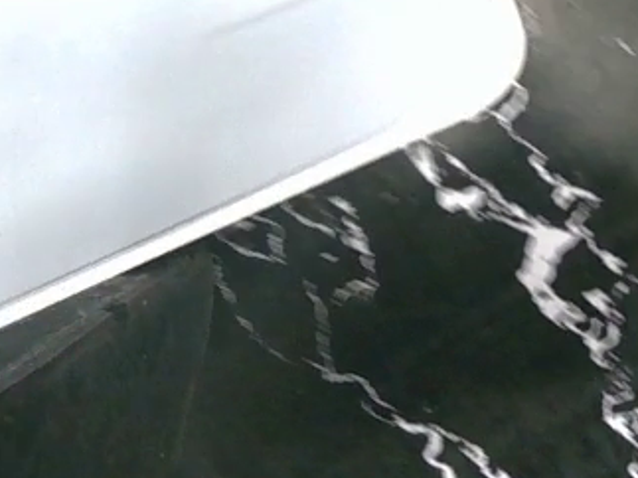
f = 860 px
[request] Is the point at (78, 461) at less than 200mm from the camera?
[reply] Yes.
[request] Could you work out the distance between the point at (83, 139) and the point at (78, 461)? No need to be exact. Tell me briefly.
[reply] The Euclidean distance from the point at (83, 139) to the point at (78, 461) measures 55mm.
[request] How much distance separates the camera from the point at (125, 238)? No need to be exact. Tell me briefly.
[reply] The distance between the lens and the point at (125, 238) is 152mm.
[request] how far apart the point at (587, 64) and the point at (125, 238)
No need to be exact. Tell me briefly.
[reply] Measured in 3D, the distance from the point at (587, 64) to the point at (125, 238) is 86mm.
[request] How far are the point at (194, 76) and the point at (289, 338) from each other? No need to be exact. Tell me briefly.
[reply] The segment joining the point at (194, 76) and the point at (289, 338) has a length of 52mm.
